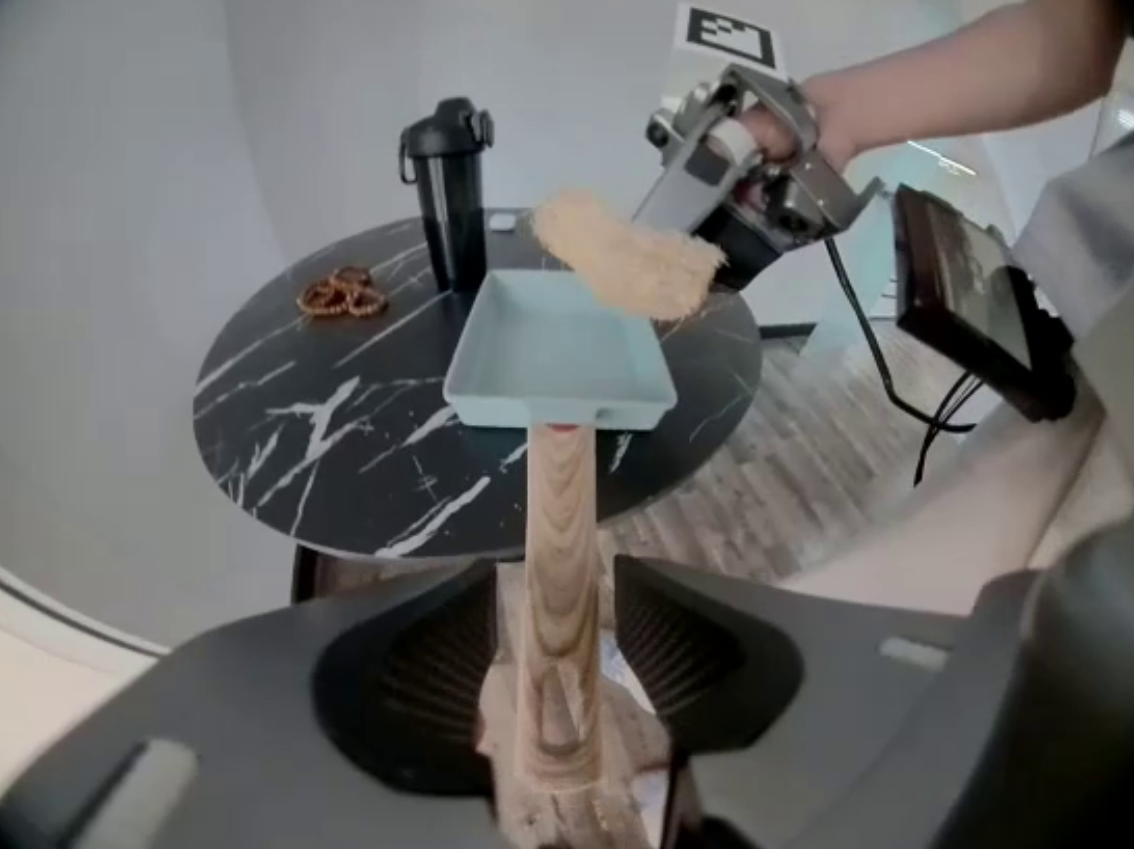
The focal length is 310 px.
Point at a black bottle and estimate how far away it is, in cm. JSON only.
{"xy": [451, 187], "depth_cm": 29.3}
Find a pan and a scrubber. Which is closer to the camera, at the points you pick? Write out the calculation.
Pan: pixel (559, 343), depth ≈ 30.2 cm
Scrubber: pixel (622, 256), depth ≈ 13.0 cm
Comparison: 13.0 < 30.2
Closer to the camera: scrubber
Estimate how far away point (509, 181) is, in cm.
83.4
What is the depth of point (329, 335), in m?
0.32
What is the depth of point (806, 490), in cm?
90.3
